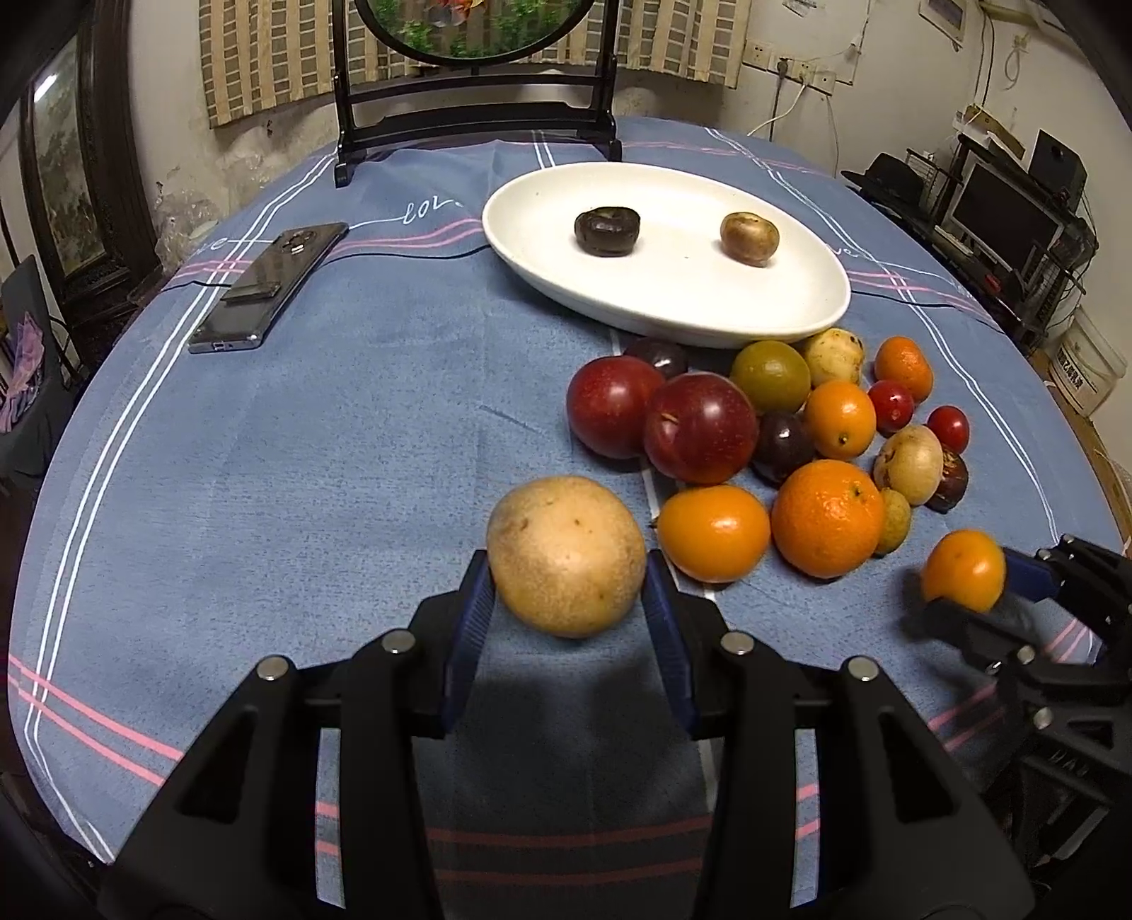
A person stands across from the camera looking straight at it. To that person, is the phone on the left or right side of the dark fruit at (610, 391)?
Right
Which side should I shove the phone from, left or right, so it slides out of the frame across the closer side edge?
Right
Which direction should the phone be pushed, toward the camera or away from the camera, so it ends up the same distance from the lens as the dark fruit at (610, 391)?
Toward the camera
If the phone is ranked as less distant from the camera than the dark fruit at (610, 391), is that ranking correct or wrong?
Wrong
